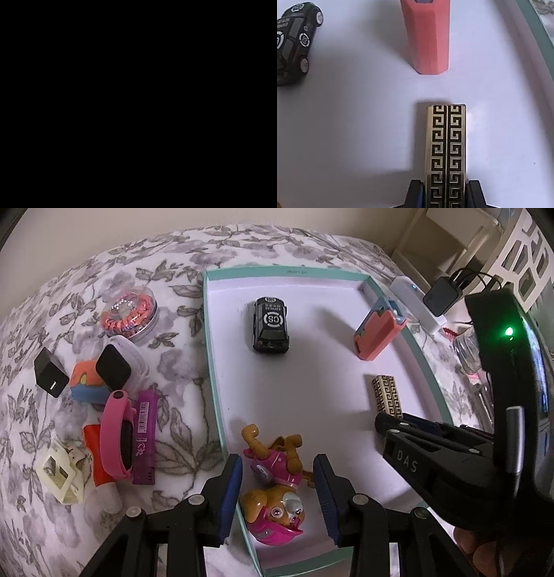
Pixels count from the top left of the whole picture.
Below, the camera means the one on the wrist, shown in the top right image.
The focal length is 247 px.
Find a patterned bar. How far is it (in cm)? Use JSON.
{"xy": [445, 145], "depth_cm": 12.2}
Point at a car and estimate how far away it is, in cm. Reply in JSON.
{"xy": [290, 43], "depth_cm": 13.6}
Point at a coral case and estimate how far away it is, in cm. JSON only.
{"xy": [427, 25], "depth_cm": 10.2}
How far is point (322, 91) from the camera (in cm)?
15.1
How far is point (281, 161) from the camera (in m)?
0.137
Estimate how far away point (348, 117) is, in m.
0.145
